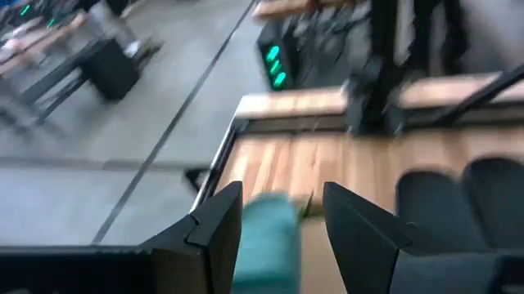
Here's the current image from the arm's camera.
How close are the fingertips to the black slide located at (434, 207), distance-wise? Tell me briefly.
It measures 0.268 m.
